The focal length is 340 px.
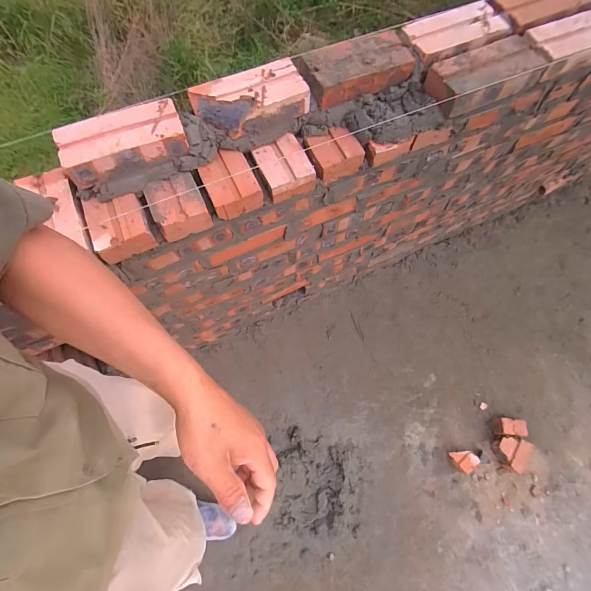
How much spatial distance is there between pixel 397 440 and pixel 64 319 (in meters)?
1.120

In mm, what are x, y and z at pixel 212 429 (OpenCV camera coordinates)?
(-74, 119, 305)

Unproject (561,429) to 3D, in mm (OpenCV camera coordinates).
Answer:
(910, 459, 1175)

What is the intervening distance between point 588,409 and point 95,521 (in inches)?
59.30

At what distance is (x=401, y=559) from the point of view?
105.8 cm

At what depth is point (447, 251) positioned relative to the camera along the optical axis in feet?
4.493

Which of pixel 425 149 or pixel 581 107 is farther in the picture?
pixel 581 107

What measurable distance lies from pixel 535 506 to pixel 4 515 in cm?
139.9

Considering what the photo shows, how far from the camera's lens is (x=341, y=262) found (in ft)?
3.682

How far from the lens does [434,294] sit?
132.2 cm

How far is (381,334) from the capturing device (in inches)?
50.05

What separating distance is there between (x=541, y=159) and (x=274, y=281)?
3.008ft

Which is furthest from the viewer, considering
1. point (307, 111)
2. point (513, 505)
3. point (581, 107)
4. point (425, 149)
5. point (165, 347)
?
point (513, 505)

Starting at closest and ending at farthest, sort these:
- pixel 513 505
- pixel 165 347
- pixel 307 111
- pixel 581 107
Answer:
pixel 165 347, pixel 307 111, pixel 581 107, pixel 513 505

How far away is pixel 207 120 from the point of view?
63.9 cm

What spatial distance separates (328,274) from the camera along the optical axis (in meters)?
1.159

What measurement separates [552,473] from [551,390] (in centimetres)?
27.0

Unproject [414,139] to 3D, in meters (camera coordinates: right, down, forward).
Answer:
(0.238, -0.312, 0.686)

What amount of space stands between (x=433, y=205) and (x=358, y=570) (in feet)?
3.712

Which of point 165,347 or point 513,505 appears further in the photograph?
point 513,505

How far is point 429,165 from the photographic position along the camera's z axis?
2.611 feet

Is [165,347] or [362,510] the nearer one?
[165,347]

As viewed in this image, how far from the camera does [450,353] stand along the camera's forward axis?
4.113 ft
